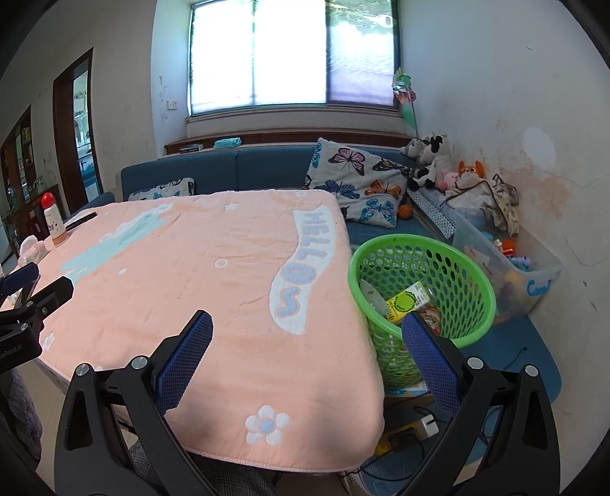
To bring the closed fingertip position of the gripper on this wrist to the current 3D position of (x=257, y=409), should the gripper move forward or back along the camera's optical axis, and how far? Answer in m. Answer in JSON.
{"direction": "forward", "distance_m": 0.063}

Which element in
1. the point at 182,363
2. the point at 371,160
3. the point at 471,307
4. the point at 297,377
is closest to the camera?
the point at 182,363

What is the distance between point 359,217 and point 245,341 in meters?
1.034

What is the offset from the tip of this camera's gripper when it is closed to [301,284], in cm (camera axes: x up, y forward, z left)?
(-2.3, 23.3, 0.9)

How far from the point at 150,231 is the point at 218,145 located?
3.964 feet

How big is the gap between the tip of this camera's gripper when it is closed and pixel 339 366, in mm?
153

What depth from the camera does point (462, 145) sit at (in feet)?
3.363

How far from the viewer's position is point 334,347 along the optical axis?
0.262 m

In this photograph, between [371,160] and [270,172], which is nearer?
[371,160]

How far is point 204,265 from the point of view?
0.399 m

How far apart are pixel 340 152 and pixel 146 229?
3.562 ft

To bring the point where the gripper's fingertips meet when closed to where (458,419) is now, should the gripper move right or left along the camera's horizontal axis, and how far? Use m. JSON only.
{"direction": "right", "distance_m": 0.040}

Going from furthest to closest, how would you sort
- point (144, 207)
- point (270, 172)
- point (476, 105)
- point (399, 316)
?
point (270, 172) → point (476, 105) → point (144, 207) → point (399, 316)

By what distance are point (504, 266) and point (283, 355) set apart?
0.657m

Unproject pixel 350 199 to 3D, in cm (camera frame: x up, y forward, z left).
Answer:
(25.3, 124.4, -23.7)

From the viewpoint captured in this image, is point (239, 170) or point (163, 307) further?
point (239, 170)

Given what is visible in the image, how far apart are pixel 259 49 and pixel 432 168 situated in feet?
6.091

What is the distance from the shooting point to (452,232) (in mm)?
876

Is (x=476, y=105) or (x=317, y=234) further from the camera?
(x=476, y=105)

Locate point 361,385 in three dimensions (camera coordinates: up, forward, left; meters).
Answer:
(-0.151, 0.216, -0.059)

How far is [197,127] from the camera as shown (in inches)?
73.98

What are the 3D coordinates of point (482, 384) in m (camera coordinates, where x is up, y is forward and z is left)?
(-0.045, 0.050, -0.057)

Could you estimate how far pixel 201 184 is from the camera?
1431mm

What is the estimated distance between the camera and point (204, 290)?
342 millimetres

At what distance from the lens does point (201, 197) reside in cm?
70.7

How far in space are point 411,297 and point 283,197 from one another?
447mm

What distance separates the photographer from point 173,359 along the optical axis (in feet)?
0.222
